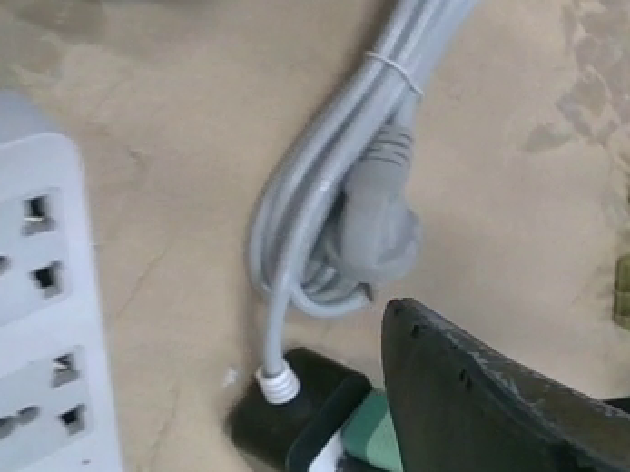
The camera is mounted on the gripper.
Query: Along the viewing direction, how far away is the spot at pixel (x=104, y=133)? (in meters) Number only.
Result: 0.254
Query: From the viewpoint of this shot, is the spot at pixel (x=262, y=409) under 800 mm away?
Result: Yes.
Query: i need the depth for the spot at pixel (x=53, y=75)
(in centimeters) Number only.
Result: 23.9
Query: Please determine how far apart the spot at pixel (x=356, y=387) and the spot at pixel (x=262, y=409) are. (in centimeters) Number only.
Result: 3.7
